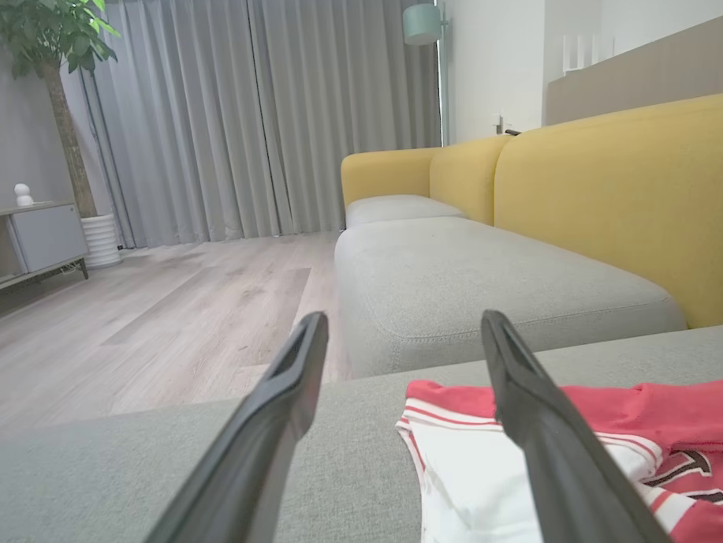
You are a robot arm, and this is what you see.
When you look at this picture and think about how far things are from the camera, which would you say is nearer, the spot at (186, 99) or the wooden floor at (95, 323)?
wooden floor at (95, 323)

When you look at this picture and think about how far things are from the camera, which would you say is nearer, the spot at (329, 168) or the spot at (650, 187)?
spot at (650, 187)

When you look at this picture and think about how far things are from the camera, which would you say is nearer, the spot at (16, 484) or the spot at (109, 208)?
spot at (16, 484)

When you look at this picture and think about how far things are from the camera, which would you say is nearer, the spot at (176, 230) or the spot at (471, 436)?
spot at (471, 436)

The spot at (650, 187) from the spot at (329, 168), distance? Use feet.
9.9

